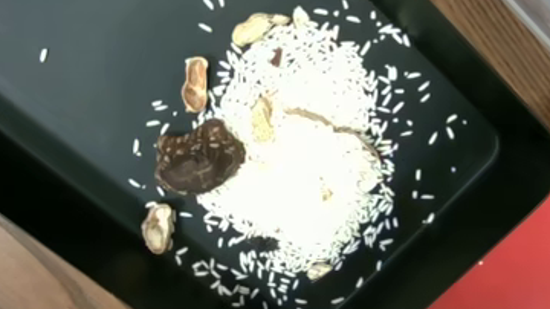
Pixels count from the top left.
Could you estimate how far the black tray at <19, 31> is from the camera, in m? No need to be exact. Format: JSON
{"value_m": 0.24}
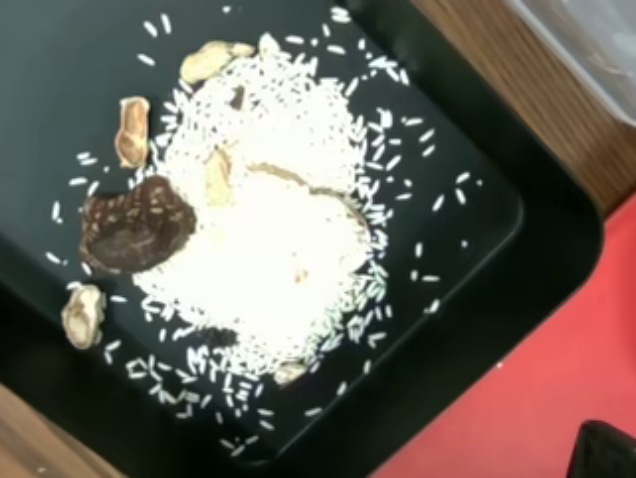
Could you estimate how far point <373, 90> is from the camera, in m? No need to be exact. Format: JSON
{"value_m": 0.24}
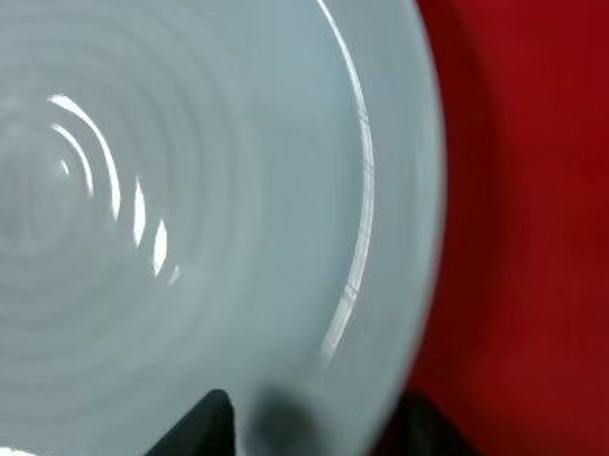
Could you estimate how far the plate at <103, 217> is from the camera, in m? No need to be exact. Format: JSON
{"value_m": 0.12}
